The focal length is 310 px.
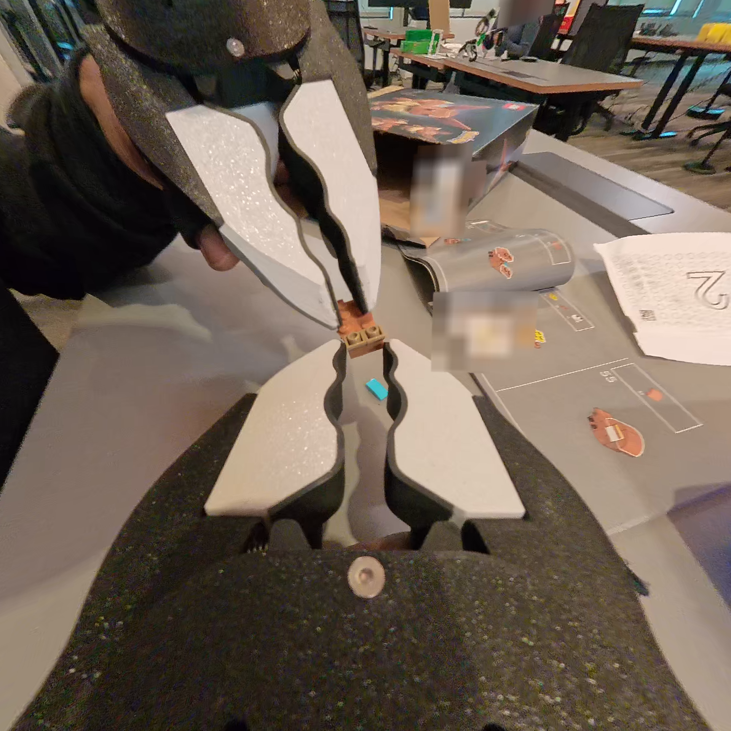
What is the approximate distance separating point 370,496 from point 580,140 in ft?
15.48

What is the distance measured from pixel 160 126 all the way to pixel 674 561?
29.0cm

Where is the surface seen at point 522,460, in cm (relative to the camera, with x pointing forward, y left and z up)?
(7.5, -3.8, -2.3)

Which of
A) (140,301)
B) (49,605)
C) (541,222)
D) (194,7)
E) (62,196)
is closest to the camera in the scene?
(194,7)

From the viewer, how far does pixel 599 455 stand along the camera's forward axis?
0.18 metres

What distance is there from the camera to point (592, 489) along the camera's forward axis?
17.2cm

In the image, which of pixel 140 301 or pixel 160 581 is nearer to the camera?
pixel 160 581

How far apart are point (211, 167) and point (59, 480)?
0.20 metres

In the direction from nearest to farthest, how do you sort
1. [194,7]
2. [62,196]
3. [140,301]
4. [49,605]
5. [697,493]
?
[194,7] < [49,605] < [697,493] < [62,196] < [140,301]

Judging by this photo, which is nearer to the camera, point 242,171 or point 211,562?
point 211,562

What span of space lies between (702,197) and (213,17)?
382.6 centimetres

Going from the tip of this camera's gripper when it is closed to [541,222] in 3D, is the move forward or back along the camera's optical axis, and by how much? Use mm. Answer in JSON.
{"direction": "forward", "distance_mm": 238}

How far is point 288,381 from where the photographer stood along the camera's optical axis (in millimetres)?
99

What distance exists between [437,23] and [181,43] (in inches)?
145.15

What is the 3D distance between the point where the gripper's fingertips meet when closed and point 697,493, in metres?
0.20

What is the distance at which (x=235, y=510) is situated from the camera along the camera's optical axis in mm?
63

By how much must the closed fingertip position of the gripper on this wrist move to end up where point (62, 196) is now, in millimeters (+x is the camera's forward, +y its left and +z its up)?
(67, 208, 107)

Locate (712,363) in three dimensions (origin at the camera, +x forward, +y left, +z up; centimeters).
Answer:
(23.4, -26.5, 0.1)

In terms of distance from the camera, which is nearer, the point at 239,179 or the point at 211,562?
the point at 211,562

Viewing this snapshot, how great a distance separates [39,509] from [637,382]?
383 millimetres

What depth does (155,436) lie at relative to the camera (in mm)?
195

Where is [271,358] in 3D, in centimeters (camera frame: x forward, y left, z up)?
(23.8, 7.3, 0.5)

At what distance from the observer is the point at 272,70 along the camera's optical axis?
0.381ft

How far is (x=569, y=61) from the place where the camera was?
7.567ft

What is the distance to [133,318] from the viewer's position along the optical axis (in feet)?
0.87

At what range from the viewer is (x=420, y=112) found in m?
0.42

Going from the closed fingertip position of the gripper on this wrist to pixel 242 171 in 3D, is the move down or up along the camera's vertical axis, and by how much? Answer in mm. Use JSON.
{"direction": "up", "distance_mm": 61}
